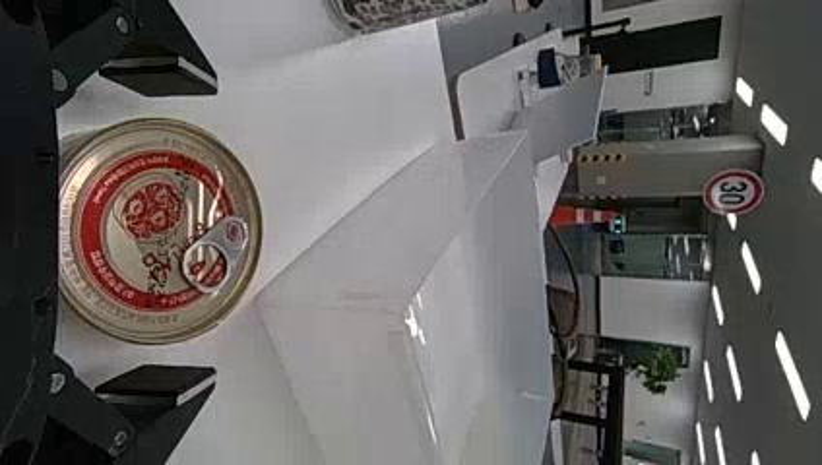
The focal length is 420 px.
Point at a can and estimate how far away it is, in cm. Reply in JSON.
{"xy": [161, 225], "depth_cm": 14.3}
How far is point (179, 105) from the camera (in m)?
0.179
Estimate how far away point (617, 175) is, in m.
7.002
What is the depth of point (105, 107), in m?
0.153
